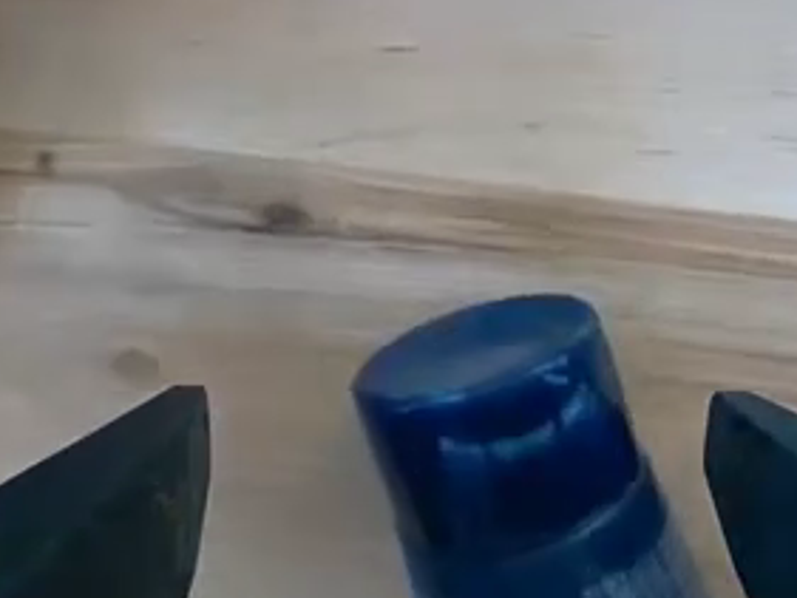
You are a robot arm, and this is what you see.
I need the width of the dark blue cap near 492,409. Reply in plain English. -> Probably around 2.8 cm.
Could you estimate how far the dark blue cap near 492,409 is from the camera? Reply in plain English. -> I'd say 9.8 cm.
